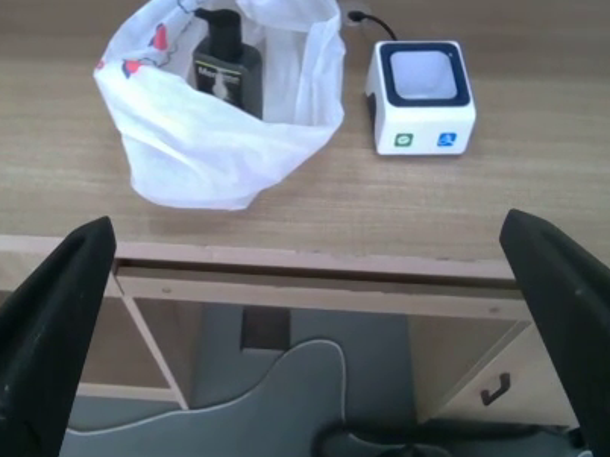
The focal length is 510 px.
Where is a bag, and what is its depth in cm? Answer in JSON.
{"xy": [210, 154], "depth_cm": 45.4}
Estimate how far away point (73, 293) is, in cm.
10.4
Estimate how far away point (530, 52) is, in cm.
64.3
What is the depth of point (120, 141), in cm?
55.7
